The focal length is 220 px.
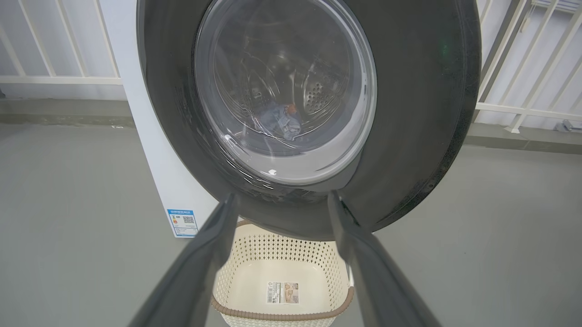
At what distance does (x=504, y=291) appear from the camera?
0.54m

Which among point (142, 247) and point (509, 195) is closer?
point (142, 247)

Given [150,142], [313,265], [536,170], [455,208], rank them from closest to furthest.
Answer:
[150,142], [313,265], [455,208], [536,170]

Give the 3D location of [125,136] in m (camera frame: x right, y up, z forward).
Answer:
(-0.843, 0.111, 1.125)

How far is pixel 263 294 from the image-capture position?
527mm

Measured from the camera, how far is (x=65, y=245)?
0.60 metres

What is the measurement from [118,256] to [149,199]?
0.22m

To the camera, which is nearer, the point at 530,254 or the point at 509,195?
the point at 530,254

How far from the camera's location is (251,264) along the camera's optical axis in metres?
0.59

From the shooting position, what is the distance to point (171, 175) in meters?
0.50

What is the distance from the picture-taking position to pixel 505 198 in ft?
2.82

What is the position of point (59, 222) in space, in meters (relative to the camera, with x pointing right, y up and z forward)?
(-0.718, -0.203, 0.661)

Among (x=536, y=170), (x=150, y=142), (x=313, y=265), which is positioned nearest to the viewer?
(x=150, y=142)

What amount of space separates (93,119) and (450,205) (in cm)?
171.4

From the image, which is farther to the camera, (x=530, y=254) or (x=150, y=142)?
(x=530, y=254)

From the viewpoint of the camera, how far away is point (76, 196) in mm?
763

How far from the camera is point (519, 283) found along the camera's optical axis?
55.8cm

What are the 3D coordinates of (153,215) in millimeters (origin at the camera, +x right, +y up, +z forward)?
(-439, -186, 713)

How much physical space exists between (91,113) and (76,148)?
9.00 inches

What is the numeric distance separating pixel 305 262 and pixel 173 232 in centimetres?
40.1

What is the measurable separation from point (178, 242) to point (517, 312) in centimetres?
89.1

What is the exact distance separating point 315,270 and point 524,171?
1.19m

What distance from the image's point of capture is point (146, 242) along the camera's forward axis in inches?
24.70
